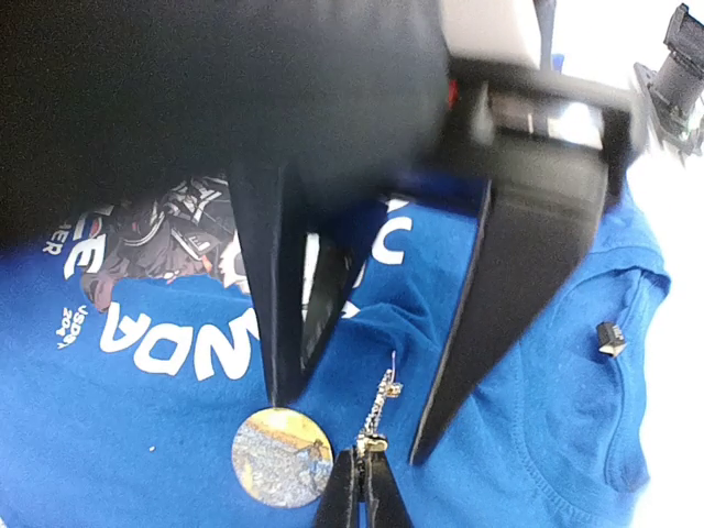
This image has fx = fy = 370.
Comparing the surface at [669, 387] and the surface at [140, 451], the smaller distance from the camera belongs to the surface at [140, 451].
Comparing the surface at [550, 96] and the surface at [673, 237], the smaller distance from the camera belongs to the surface at [550, 96].
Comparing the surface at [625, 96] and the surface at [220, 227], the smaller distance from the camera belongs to the surface at [625, 96].
